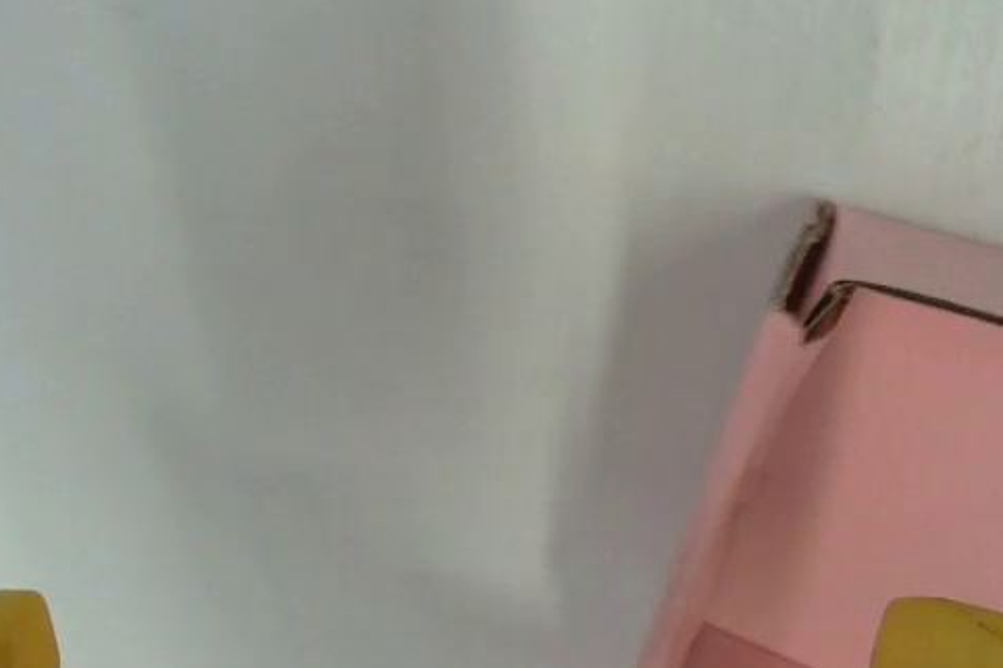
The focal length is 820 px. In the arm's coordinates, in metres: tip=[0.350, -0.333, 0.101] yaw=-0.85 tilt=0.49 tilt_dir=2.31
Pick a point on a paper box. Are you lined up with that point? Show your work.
Paper box: pixel (922, 498)
Spot straight below the gripper: (662, 341)
Gap right in the picture ≈ 0.050 m
Gap up in the picture ≈ -0.022 m
Picture right, in the arm's axes = (cos(yaw), sin(yaw)) = (cos(-0.85), sin(-0.85)) = (0.660, -0.751)
Picture up, in the arm's axes = (-sin(yaw), cos(yaw)) = (0.751, 0.660)
Move = gap right × picture right + gap up × picture up = 0.050 × (0.660, -0.751) + (-0.022) × (0.751, 0.660) = (0.016, -0.052) m
Goal = tip + move = (0.350, -0.333) + (0.016, -0.052) = (0.366, -0.385) m
Distance to move = √(0.016² + (-0.052)²) = 0.054 m
Lined up (within 0.02 m)? 0.054 ≥ 0.02, so no
